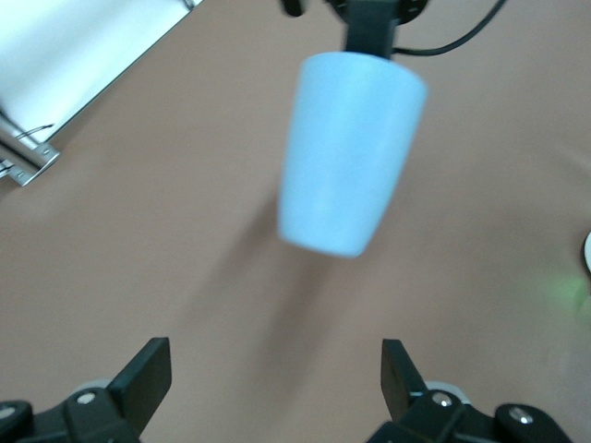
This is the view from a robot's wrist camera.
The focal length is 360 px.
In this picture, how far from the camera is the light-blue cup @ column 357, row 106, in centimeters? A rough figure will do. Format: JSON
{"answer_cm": 25}
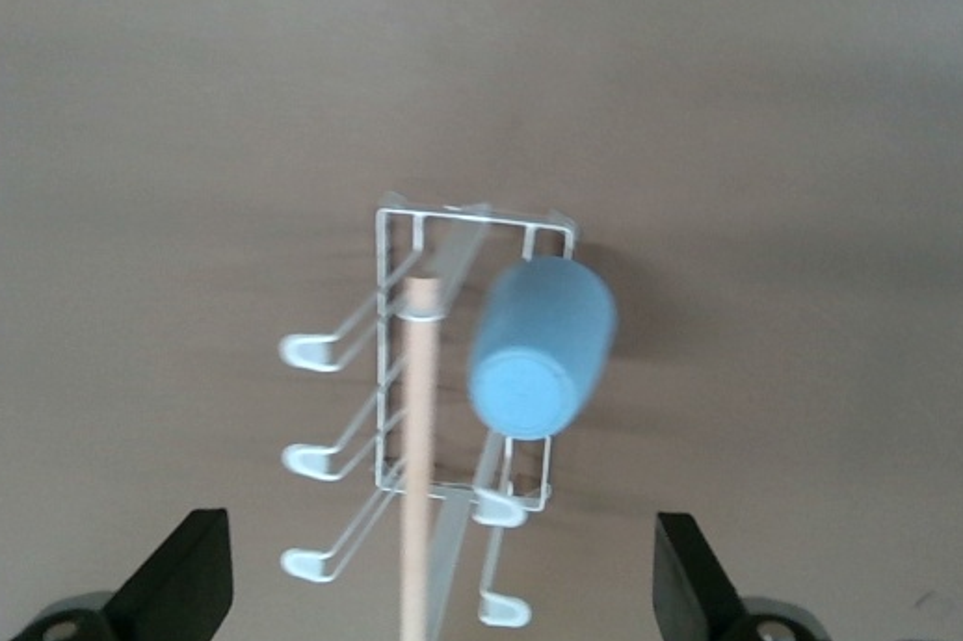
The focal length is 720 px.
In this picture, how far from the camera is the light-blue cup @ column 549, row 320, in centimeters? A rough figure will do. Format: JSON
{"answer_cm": 37}
